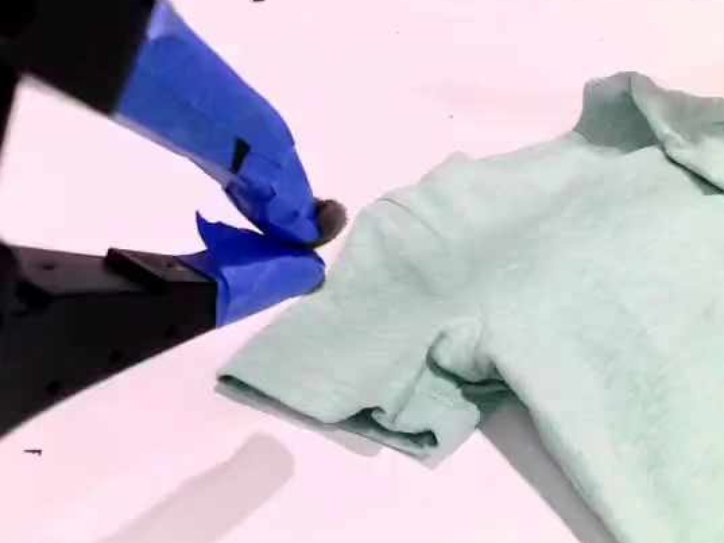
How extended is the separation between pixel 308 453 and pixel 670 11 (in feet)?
1.726

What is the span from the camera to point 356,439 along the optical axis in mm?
160

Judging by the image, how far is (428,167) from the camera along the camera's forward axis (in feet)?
0.955

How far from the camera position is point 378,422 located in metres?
0.156

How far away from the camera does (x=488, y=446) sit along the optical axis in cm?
15.4

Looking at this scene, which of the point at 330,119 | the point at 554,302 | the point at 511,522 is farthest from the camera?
the point at 330,119

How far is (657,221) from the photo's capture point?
0.210 meters

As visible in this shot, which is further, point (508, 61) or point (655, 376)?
point (508, 61)

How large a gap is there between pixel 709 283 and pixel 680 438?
0.212 feet

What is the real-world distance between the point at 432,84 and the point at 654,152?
19.7cm

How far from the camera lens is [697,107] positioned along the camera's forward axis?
0.263 meters

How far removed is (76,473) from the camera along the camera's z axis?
0.161 metres

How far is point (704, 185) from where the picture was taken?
227 mm

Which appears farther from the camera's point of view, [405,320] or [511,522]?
[405,320]

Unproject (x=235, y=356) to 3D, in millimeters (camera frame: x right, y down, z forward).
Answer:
(-40, 29, 183)

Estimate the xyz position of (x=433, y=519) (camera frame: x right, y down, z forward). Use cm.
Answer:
(1.7, 6.5, 13.8)

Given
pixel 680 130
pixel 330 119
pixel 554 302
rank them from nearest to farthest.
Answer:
1. pixel 554 302
2. pixel 680 130
3. pixel 330 119

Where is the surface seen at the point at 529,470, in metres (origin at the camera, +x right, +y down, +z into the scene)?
(0.042, 0.055, 0.147)

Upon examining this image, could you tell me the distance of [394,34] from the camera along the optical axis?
537 millimetres

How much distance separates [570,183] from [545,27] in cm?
32.5

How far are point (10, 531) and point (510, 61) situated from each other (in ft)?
1.394

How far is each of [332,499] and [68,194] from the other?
0.245 meters

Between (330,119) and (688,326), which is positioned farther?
(330,119)
